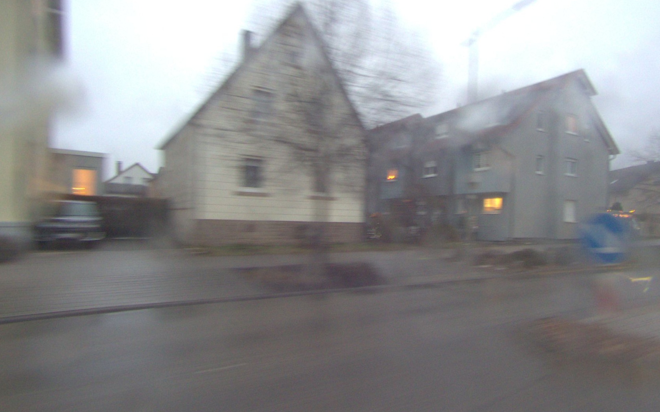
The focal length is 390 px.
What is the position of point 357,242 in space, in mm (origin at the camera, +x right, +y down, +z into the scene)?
(1242, 1608, 17333)

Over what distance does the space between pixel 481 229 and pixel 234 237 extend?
16869mm

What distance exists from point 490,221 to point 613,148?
44.0ft

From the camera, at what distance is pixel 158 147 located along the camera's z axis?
21845mm

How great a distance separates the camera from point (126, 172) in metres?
50.7

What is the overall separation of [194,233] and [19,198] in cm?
518

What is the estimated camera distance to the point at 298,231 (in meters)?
15.6

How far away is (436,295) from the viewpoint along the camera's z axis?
25.3 feet

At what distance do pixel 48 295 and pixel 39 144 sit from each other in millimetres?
13022

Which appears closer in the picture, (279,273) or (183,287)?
(183,287)

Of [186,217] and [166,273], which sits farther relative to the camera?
[186,217]

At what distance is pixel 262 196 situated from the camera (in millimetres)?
15957

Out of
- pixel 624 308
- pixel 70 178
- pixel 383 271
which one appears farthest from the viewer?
pixel 70 178

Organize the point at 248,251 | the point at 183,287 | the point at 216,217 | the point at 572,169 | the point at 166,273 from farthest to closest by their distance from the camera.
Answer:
the point at 572,169, the point at 216,217, the point at 248,251, the point at 166,273, the point at 183,287

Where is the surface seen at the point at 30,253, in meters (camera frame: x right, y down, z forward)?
(-9.07, 1.38, 11.89)

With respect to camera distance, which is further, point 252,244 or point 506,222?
point 506,222

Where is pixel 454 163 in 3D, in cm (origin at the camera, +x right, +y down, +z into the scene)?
(838, -275, 2597)

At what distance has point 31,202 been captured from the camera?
1468 cm

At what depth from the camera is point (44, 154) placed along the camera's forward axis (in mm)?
19067

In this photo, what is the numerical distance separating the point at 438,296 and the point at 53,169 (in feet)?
73.4

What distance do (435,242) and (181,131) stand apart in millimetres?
12663

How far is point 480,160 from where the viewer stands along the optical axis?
24.3m

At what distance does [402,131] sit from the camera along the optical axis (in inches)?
361
